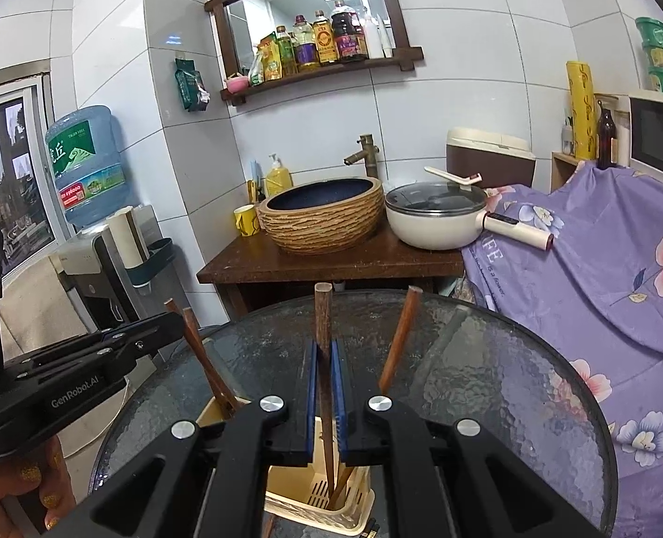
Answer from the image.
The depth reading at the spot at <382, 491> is 25 cm.
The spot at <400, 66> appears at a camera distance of 80 cm.
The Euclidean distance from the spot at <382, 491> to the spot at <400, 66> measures 112 cm.
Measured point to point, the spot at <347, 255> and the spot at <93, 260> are 76 cm apart.
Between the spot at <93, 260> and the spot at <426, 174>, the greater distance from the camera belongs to the spot at <426, 174>.
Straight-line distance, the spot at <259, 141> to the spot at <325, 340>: 115 cm.
